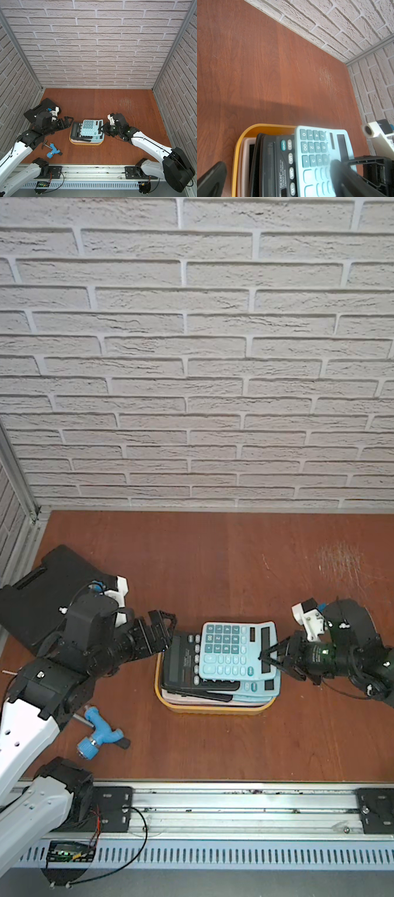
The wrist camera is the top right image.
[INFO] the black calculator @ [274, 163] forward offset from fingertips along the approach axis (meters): 0.051
